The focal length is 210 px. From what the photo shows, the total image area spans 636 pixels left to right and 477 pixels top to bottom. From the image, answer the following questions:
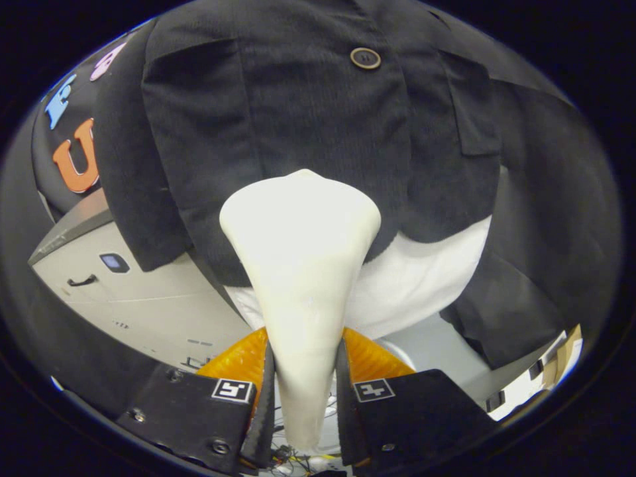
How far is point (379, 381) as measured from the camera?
6.3 centimetres

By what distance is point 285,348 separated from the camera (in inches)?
3.78

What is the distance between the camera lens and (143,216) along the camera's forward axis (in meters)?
0.14

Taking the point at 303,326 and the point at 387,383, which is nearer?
the point at 387,383

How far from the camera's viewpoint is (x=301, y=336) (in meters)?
0.10

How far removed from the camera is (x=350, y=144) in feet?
0.43

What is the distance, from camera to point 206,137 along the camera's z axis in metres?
0.12

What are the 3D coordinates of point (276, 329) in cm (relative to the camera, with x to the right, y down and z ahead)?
(-2.2, 5.6, 10.3)

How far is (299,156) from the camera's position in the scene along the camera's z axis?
5.22 inches

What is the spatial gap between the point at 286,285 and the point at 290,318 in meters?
0.02

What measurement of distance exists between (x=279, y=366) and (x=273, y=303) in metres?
0.04

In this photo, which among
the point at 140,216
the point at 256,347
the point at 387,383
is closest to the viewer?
the point at 387,383

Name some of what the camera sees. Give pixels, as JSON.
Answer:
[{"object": "button", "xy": [365, 58]}, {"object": "white shirt", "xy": [415, 278]}, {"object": "white garment steamer", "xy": [300, 265]}, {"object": "black jacket", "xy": [309, 119]}]

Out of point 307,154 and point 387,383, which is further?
point 307,154

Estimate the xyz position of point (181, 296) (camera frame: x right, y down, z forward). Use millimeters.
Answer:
(-199, 97, 254)

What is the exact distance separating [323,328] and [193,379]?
0.07 m

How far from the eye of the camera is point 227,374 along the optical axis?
0.07 m
